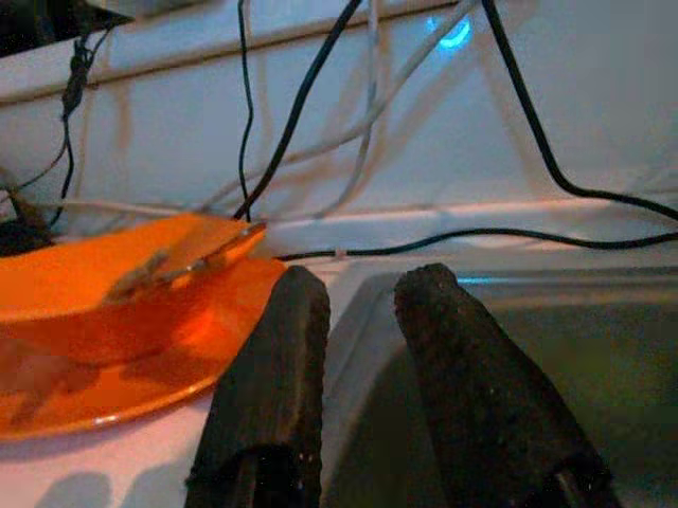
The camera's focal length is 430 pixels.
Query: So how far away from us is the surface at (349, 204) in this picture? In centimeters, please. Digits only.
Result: 39.9
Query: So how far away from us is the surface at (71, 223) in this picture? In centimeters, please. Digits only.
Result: 49.2
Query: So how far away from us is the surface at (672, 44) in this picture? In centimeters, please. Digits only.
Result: 28.3
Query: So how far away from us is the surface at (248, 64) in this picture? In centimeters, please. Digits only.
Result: 36.7
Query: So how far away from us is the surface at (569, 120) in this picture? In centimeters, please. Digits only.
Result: 31.5
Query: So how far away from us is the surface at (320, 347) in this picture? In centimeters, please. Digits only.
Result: 7.9
